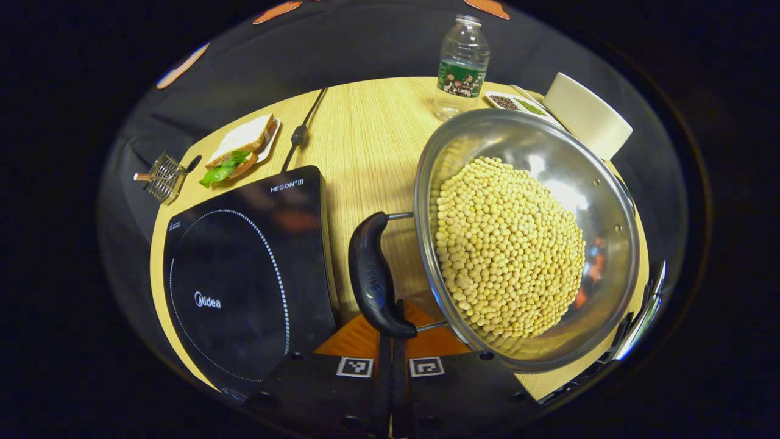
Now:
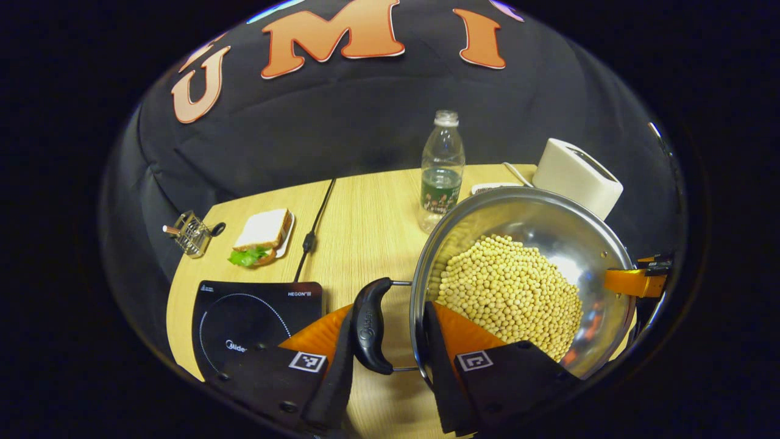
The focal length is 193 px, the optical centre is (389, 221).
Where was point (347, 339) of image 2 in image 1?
on the gripper
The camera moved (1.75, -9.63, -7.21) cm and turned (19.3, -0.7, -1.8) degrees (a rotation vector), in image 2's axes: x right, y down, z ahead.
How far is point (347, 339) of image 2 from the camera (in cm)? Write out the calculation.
In image 1: it moves with the camera, so can't triangulate
Estimated depth: about 9.0 cm
